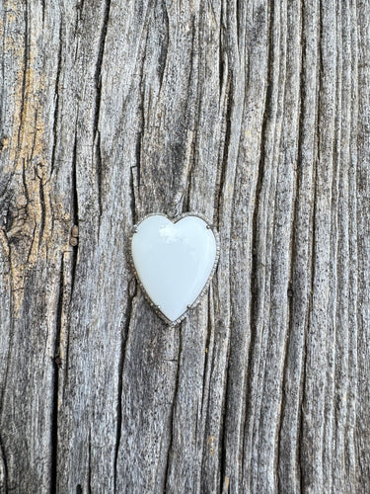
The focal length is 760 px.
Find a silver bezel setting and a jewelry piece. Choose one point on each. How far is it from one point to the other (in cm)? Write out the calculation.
Silver bezel setting: pixel (208, 280), depth ≈ 16.9 cm
Jewelry piece: pixel (174, 261), depth ≈ 17.2 cm
Difference in the image plane ≈ 0.9 cm
Depth difference = 17.2 − 16.9 = 0.3 cm
Total distance = √(difference in the image plane² + depth difference²) = √(0.9² + 0.3²) = 0.9 cm
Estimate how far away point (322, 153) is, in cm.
17.3
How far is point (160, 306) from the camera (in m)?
0.168
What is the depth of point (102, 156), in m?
0.172
